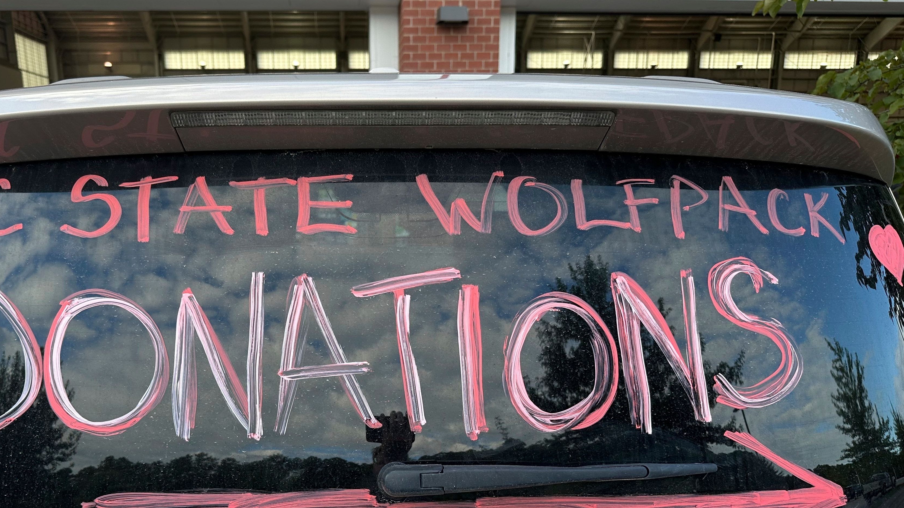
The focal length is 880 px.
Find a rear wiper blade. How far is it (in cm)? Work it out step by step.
Location: (519, 476)
Endpoints: (378, 479), (715, 469)
Apparent size = sqrt((715 - 378)^2 + (479 - 469)^2) = 337 px
Physical size: about 37.5 cm
Depth = focal length * physical size / apparent size = 880 * 37.5 / 337 = 97.9 cm
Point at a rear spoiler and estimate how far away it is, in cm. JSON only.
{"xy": [384, 118], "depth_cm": 103.5}
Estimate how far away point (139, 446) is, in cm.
99.2
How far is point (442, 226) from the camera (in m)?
1.045
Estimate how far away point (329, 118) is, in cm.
103.3
